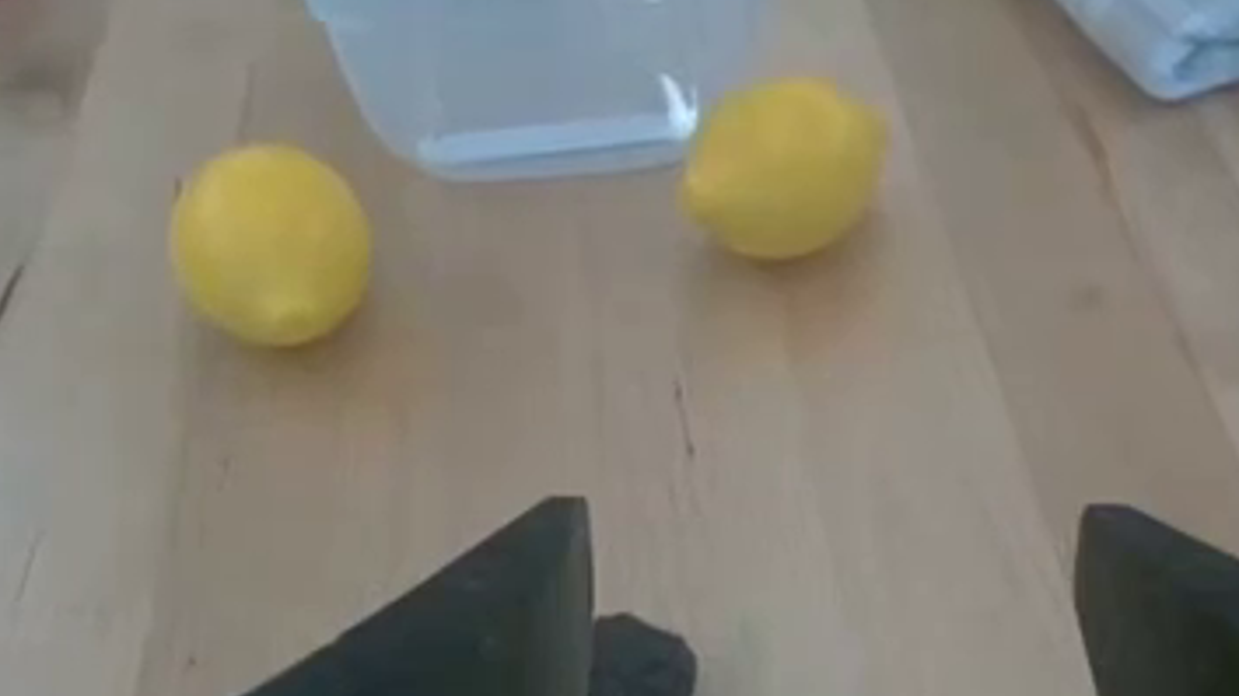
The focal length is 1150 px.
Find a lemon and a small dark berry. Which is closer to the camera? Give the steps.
Lemon: pixel (271, 222), depth ≈ 25.0 cm
Small dark berry: pixel (642, 659), depth ≈ 21.1 cm
Comparison: 21.1 < 25.0
Closer to the camera: small dark berry
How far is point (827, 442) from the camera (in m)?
0.26
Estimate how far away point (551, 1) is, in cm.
25.3
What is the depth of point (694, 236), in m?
0.29
